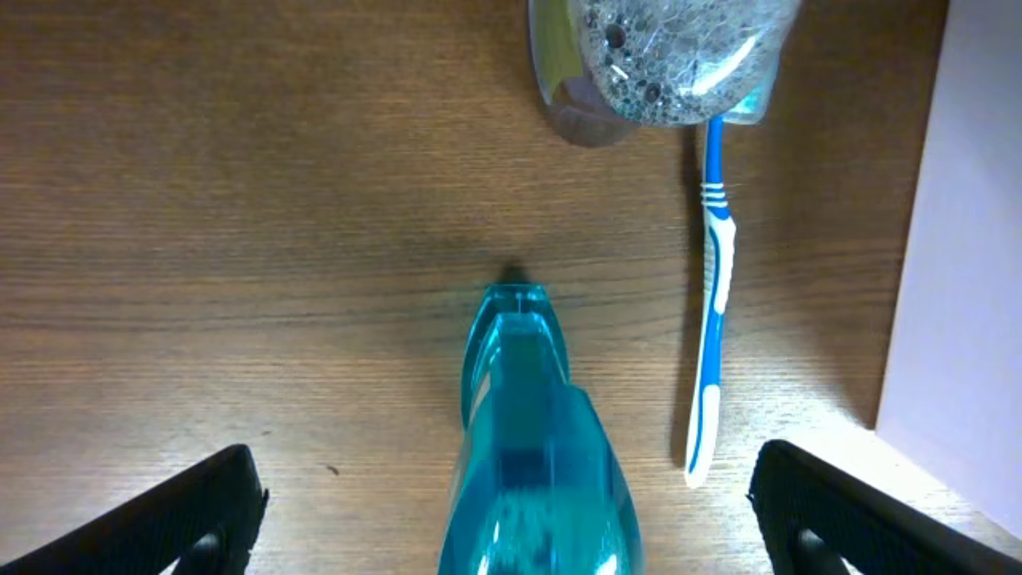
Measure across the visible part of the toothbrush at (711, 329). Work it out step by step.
Actual size ~ 14.7 cm
Edges: (702, 483), (723, 132)
Apparent size = sqrt((723 - 702)**2 + (483 - 132)**2) = 352 px
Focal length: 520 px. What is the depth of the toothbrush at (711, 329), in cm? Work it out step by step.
Depth = focal length * actual size / apparent size = 520 * 14.7 / 352 = 21.7 cm
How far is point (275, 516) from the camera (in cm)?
23.4
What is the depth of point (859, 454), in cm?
23.2
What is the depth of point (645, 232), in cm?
20.7
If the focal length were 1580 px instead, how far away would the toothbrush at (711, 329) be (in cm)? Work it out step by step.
Depth = focal length * actual size / apparent size = 1580 * 14.7 / 352 = 66.0 cm
